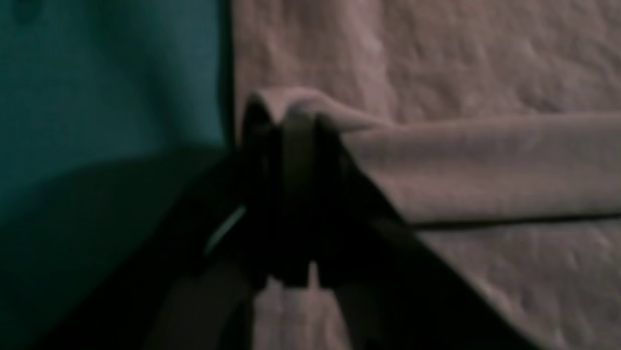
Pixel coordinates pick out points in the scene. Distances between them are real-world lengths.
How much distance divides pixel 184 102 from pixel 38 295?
2.90 inches

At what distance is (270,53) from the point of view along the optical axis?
0.464 feet

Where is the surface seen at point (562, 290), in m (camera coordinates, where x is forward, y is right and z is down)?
(0.143, 0.088, 0.040)

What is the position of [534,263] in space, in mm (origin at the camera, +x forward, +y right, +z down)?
(144, 78, 31)

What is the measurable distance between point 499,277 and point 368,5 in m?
0.108

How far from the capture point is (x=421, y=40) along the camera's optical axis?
15.4 centimetres

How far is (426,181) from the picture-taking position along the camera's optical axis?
0.465 feet

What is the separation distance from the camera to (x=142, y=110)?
0.131 m

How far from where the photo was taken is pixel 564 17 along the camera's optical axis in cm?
16.6

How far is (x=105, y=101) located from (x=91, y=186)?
0.028 m

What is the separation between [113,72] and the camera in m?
0.131

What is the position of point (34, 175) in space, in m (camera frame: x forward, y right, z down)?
(0.121, -0.086, 0.000)

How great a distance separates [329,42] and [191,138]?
6.0 centimetres

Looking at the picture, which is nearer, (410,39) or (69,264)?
(69,264)

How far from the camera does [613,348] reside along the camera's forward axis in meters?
0.143

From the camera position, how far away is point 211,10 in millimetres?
141

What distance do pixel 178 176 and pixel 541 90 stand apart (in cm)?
13.8

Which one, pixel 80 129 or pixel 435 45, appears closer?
pixel 80 129

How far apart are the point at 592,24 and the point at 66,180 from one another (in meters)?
0.206

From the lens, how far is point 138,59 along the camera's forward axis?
0.133 meters

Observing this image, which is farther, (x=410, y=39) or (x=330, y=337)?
(x=410, y=39)
